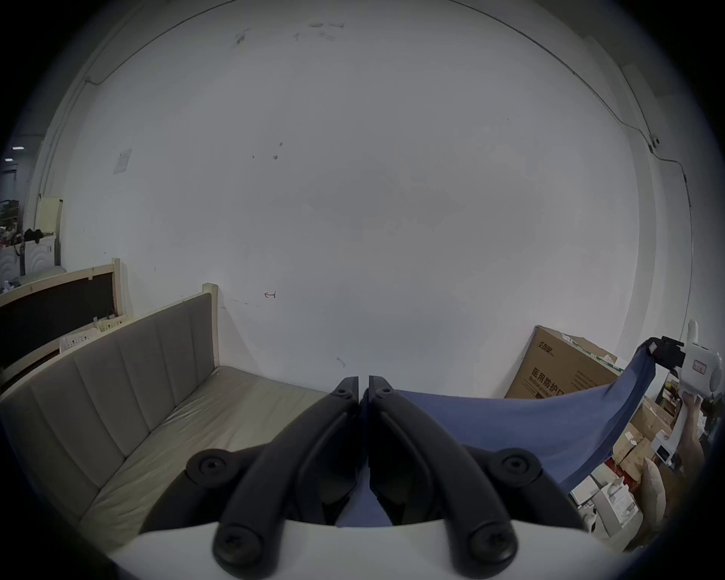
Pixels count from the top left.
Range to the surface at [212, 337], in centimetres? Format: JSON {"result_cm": 78.2}
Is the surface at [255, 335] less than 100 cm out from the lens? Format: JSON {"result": true}
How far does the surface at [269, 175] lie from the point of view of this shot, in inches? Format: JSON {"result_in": 27.5}
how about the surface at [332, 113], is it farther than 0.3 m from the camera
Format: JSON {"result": true}
